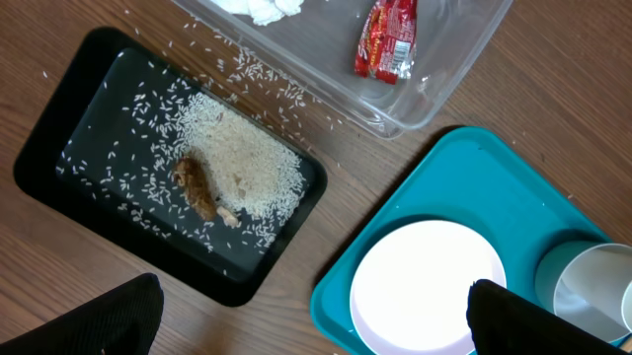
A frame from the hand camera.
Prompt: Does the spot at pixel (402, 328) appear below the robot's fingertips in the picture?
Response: yes

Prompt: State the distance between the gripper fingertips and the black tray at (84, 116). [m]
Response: 0.365 metres

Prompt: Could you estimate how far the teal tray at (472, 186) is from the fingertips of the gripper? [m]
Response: 0.340 metres

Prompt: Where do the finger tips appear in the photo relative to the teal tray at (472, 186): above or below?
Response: below

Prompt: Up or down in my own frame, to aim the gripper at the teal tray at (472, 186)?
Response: down

